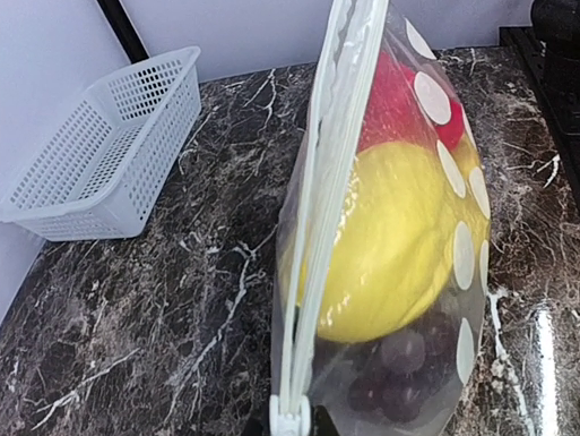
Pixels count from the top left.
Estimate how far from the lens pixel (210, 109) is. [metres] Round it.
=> Approximately 0.62 metres.
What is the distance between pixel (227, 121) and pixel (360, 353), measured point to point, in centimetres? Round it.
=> I get 51 centimetres.
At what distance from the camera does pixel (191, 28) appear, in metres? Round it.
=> Approximately 0.71 metres.
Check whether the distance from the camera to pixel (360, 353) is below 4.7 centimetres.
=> Nope.
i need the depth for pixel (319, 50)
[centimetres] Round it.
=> Depth: 69 centimetres.
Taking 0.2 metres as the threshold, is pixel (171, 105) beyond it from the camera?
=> Yep.
